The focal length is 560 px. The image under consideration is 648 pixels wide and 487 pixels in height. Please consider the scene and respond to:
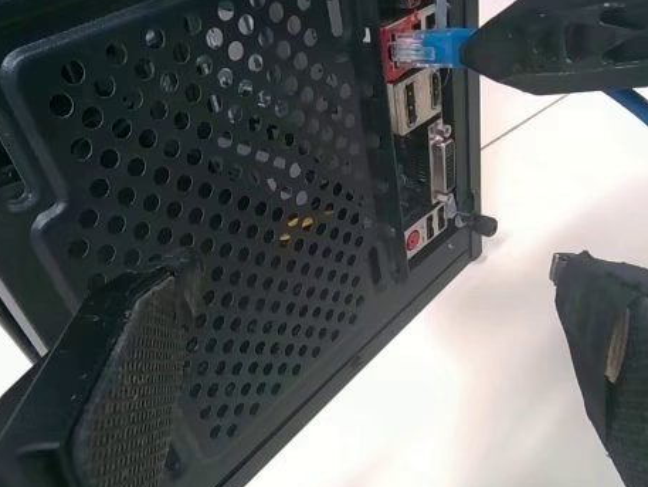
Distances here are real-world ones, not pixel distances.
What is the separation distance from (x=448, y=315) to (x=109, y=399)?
213 millimetres

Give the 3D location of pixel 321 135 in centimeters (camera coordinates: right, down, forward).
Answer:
(-0.1, -3.4, 17.5)

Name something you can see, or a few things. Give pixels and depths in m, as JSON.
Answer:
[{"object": "red-framed port", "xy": [394, 30], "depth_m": 0.189}, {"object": "vent grille", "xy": [211, 195], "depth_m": 0.153}]

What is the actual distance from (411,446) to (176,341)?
145 mm

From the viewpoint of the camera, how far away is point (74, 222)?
127 mm

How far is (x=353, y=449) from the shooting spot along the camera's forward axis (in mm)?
216

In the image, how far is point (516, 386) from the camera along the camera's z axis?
224mm

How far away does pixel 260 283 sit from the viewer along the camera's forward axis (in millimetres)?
177

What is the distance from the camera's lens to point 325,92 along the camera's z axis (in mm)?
171

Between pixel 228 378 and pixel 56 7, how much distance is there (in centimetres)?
11.7

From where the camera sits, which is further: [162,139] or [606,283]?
[162,139]

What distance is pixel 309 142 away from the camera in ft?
0.567

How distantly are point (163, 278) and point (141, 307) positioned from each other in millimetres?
11

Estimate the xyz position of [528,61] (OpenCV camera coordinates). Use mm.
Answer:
(56, -50, 151)

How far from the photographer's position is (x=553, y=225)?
29.4 cm

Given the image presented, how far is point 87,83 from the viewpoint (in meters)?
0.119

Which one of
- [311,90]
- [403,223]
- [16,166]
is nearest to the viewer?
[16,166]

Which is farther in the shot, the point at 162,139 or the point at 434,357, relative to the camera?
the point at 434,357
